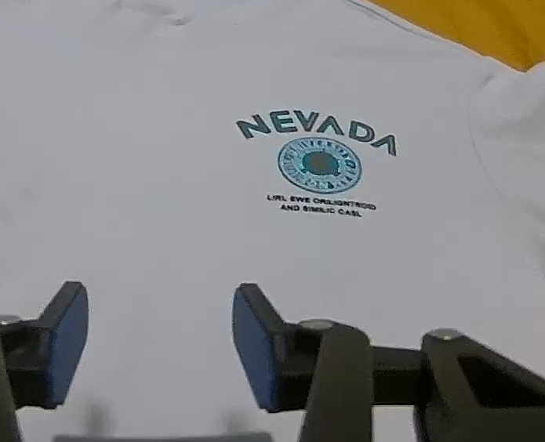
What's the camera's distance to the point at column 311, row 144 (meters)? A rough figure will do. 0.33 meters
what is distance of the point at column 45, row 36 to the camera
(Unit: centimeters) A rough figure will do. 35 centimeters
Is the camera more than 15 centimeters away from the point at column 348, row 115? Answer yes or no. yes
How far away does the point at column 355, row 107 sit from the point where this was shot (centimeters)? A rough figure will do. 36 centimeters
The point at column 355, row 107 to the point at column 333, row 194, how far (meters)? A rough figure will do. 0.08 meters
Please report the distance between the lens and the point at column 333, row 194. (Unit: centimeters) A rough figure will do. 31 centimeters
